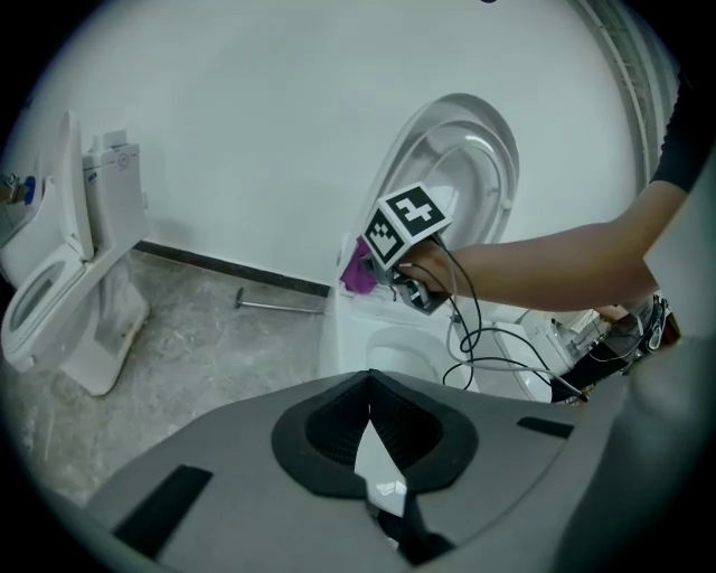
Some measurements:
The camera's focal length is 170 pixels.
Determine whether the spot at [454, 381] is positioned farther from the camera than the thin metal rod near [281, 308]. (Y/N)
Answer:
N
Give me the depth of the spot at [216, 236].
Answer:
682 mm
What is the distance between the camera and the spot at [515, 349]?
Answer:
575 mm
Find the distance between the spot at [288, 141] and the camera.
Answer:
486 mm
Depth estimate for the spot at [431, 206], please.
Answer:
176 mm
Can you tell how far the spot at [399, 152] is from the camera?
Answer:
271 mm
